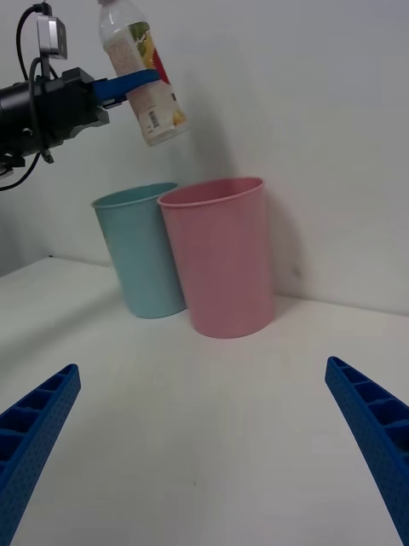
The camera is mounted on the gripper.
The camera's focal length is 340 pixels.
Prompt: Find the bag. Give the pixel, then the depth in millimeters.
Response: No bag in view, so I can't say.

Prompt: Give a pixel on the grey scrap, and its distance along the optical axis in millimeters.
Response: No grey scrap in view, so I can't say.

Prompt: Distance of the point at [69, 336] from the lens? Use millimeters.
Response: The camera is separated from the point at [69, 336] by 624 mm.

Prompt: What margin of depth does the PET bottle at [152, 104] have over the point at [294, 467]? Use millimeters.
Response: Behind the point at [294, 467], at a greater camera distance, sits the PET bottle at [152, 104], by 74 mm.

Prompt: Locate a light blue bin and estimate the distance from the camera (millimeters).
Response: [141, 251], 562 mm

